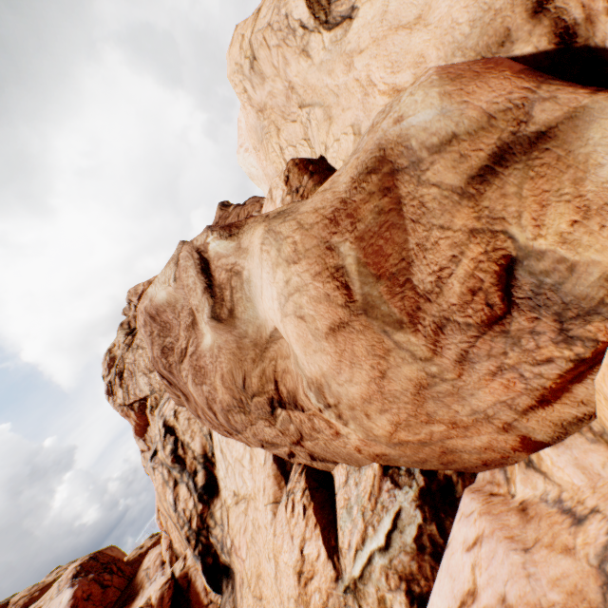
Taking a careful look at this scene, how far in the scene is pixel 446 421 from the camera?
5.92 meters

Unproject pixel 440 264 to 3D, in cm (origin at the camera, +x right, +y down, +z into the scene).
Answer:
(242, -70, 540)

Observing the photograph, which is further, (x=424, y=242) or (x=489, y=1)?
(x=489, y=1)

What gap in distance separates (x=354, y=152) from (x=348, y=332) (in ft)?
13.0

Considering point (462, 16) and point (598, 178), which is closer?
point (598, 178)

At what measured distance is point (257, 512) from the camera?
10805 mm

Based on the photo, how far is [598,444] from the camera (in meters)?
4.78

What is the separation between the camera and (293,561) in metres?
8.38

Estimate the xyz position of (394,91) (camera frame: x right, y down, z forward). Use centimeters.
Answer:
(234, -548, 784)

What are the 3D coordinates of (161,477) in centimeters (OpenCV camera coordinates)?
(-735, 891, 1562)

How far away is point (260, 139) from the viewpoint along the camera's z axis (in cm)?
1535

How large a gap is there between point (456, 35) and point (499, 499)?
32.1 feet

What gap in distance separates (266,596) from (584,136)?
1378 cm

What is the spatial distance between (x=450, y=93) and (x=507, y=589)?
8.00 m

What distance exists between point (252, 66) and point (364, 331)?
12859mm

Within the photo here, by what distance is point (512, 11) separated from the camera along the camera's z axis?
19.5ft

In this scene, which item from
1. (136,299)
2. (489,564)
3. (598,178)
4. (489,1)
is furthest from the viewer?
(136,299)

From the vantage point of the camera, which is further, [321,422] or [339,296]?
[321,422]

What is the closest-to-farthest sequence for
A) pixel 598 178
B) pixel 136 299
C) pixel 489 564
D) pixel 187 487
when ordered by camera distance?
pixel 598 178 → pixel 489 564 → pixel 187 487 → pixel 136 299

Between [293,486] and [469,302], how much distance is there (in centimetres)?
785

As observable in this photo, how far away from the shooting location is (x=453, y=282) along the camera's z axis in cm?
521

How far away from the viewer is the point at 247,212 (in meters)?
37.6

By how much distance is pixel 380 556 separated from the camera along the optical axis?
6.81 m
